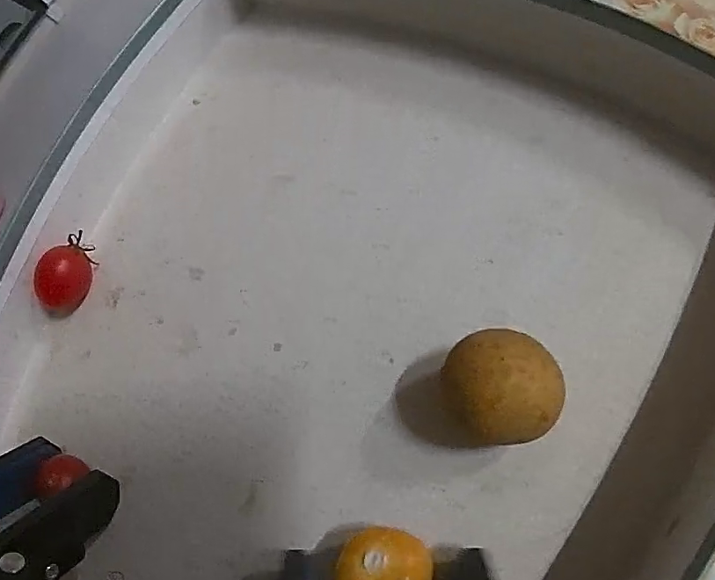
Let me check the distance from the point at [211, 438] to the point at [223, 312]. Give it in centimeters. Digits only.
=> 3.6
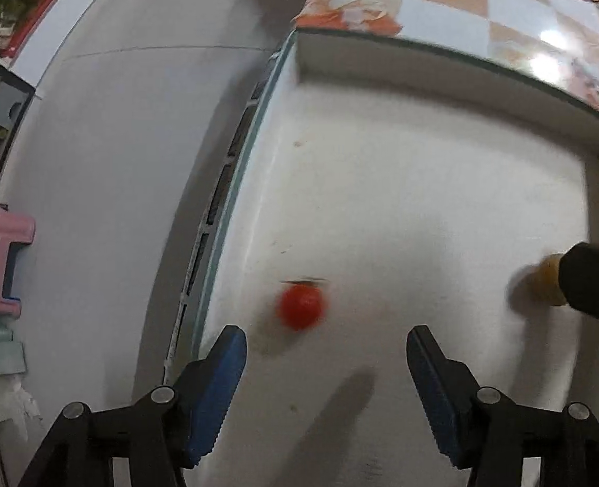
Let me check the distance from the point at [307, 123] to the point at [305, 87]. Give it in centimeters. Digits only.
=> 2.5
